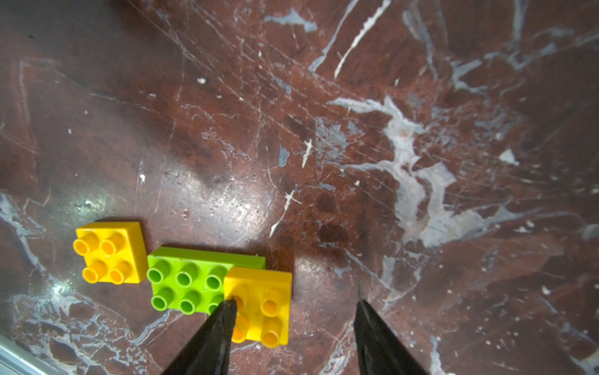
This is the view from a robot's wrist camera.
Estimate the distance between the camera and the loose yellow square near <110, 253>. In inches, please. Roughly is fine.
4 inches
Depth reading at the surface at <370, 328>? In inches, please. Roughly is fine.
3 inches
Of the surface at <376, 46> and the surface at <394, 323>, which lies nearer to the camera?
the surface at <376, 46>
